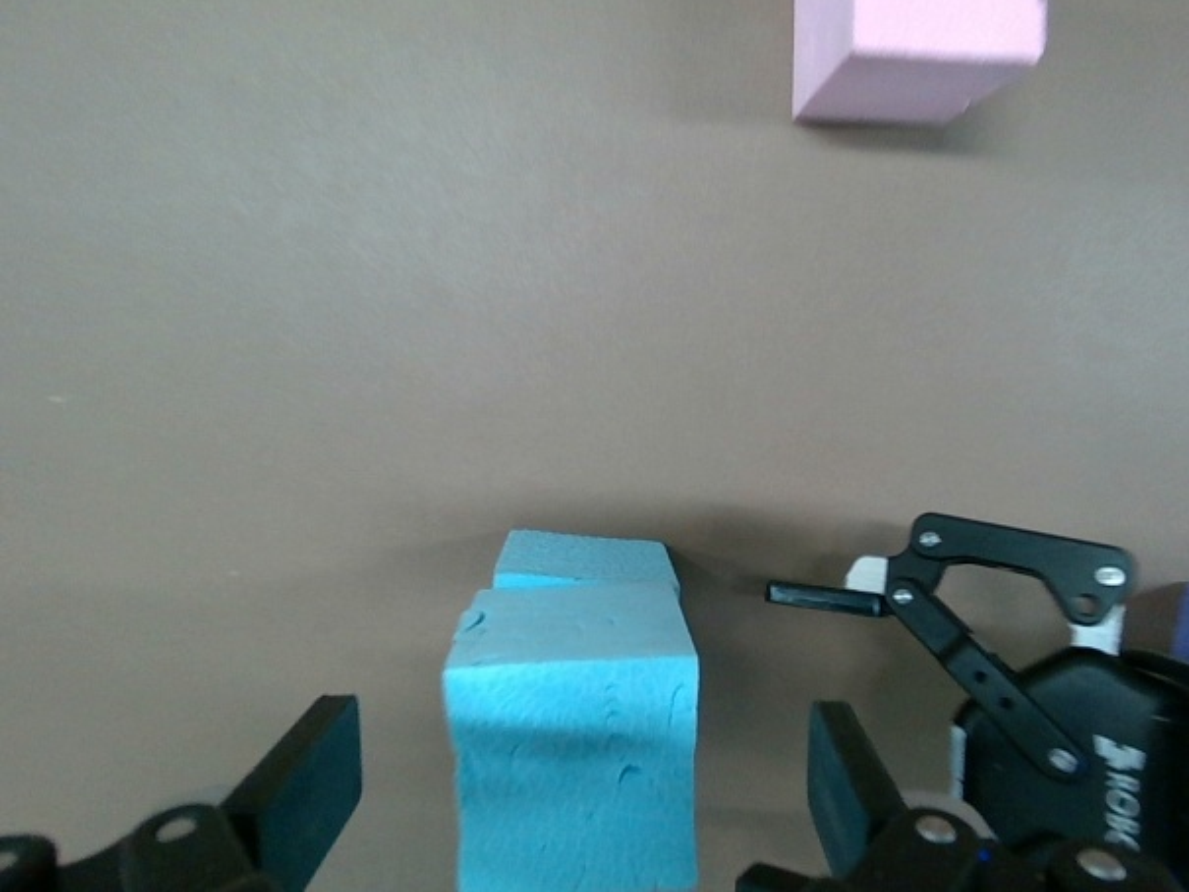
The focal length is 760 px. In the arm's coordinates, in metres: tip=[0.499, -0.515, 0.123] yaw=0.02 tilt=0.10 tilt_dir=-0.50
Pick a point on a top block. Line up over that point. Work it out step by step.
Top block: at (574, 745)
Spot straight below the gripper: (587, 712)
Error right in the image ≈ -0.002 m
Error up in the image ≈ -0.008 m
Image right, in the arm's axes = (cos(yaw), sin(yaw)) = (cos(0.02), sin(0.02)) = (1.000, 0.020)
Image up, in the arm's axes = (-sin(yaw), cos(yaw)) = (-0.020, 1.000)
Move = error right × image right + error up × image up = -0.002 × (1.000, 0.020) + (-0.008) × (-0.020, 1.000) = (-0.002, -0.008) m
New position = tip + move = (0.499, -0.515) + (-0.002, -0.008) = (0.497, -0.523) m
Length of the move = √((-0.002)² + (-0.008)²) = 0.008 m
Already lined up (within 0.02 m)? 0.008 < 0.02, so yes
